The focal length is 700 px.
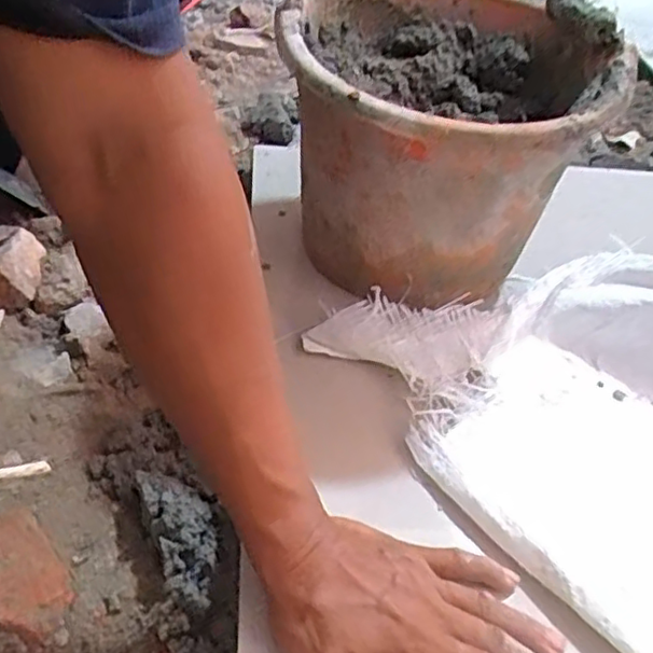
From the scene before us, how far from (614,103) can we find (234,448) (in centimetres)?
32.0

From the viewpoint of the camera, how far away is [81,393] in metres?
0.533

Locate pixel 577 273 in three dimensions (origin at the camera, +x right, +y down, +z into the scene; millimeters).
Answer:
(202, -43, 570)

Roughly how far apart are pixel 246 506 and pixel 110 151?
0.566 feet

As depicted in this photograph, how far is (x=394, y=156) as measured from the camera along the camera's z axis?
1.474 feet

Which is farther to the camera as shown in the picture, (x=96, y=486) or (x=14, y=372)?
(x=14, y=372)

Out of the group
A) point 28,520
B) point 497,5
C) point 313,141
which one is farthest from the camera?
point 497,5

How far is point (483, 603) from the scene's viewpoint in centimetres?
36.5

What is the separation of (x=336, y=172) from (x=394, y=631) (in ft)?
0.991

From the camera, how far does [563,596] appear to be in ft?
1.272

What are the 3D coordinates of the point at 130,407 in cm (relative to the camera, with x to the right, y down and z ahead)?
(-15.1, 6.3, 53.5)

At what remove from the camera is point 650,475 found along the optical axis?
48.1cm

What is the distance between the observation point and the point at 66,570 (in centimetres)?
41.7

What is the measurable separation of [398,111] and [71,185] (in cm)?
20.9

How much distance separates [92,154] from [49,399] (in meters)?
0.302

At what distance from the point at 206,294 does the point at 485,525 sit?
0.229m

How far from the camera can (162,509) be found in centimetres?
43.3

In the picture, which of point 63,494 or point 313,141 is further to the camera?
point 313,141

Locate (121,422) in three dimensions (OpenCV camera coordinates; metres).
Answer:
(-0.154, 0.073, 0.520)

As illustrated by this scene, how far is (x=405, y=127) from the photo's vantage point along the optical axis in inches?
16.34

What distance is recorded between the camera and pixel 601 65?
1.704 feet

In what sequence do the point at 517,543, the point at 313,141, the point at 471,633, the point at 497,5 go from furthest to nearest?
the point at 497,5, the point at 313,141, the point at 517,543, the point at 471,633

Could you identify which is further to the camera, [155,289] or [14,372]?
[14,372]
